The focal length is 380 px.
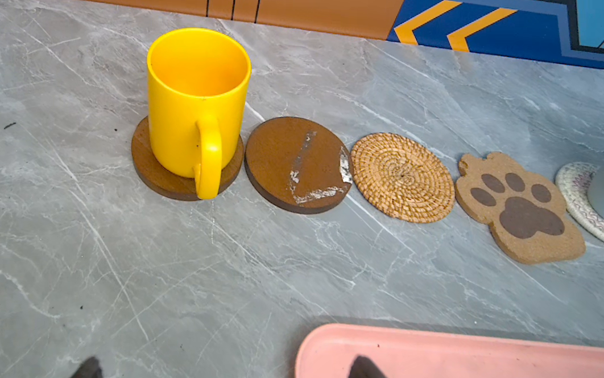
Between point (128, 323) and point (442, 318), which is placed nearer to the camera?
point (128, 323)

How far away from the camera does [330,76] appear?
0.497 m

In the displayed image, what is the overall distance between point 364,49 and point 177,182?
0.343 metres

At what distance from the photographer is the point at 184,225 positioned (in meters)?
0.322

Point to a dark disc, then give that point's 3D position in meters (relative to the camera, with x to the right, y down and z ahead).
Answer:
(147, 170), at (-0.142, -0.016, 0.329)

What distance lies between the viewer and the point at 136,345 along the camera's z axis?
0.260 metres

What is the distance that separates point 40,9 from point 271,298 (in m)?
0.449

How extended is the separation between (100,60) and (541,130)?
1.776 feet

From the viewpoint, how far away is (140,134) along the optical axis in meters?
0.349

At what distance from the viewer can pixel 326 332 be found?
29.6cm

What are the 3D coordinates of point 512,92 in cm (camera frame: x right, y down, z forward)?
(27.2, -12.4, 57.3)

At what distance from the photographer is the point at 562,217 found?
1.446ft

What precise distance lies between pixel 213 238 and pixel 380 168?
0.617 ft

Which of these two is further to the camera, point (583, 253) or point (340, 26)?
point (340, 26)

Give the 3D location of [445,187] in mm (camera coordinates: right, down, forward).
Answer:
(138, -3, 424)

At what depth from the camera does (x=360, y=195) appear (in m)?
0.395

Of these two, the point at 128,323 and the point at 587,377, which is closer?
the point at 128,323

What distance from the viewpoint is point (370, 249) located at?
36.2 cm
